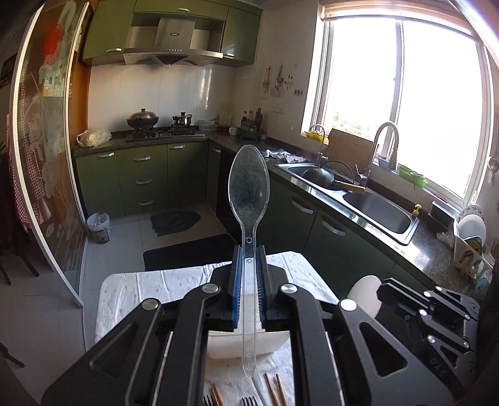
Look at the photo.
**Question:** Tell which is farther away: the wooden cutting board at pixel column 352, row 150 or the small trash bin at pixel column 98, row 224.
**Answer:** The small trash bin is further away.

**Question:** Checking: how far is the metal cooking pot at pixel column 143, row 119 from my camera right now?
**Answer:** 142.0 centimeters from the camera.

